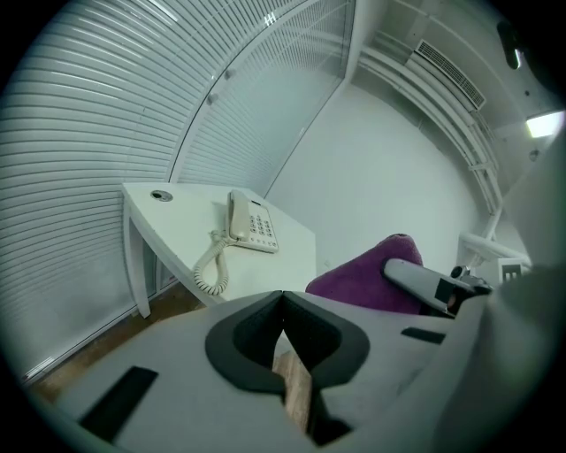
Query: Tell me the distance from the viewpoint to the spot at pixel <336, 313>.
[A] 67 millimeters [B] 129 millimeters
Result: [A]
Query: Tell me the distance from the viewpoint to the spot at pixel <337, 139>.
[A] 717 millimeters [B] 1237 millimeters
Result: [B]
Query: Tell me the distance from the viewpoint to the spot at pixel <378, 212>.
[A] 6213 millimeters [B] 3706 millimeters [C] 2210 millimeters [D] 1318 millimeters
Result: [D]
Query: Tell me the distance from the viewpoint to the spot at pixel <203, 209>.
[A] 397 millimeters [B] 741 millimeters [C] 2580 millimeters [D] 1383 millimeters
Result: [A]
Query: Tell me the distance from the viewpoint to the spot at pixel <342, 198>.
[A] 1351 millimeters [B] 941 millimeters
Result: [A]
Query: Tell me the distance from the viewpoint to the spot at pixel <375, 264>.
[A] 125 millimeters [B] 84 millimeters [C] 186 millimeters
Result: [A]
